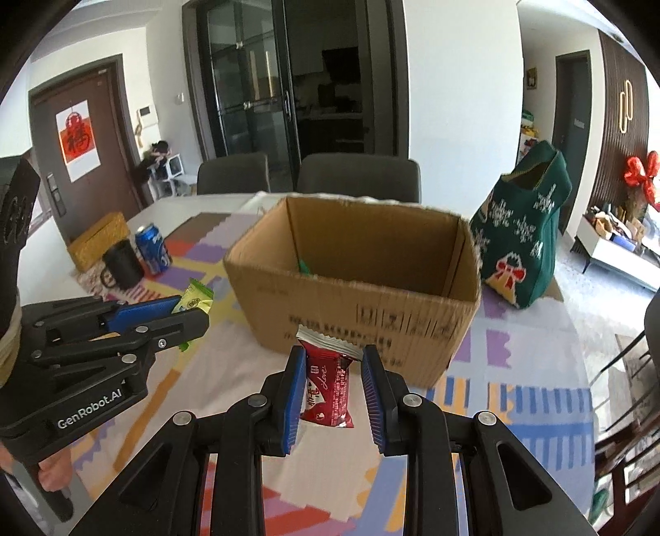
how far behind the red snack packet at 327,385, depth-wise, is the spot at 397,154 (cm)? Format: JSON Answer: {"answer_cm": 111.8}
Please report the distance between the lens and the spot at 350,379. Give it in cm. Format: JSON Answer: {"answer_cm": 28.5}
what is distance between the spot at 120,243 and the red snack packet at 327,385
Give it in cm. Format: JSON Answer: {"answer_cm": 62.2}
